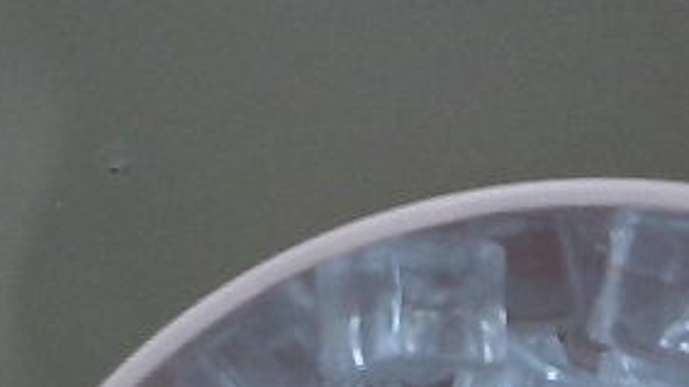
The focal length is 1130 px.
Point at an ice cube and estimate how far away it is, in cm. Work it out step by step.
Pixel: (410, 312)
Opposite edges: (317, 316), (501, 305)
Span in pixels = sqrt((501 - 317)^2 + (316 - 305)^2) = 184 px
Physical span: about 2.9 cm
Depth = focal length * physical span / span in pixels = 1130 * 2.9 / 184 = 17.8 cm
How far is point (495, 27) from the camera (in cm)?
25.3
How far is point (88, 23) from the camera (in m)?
0.259
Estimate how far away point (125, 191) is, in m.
0.260
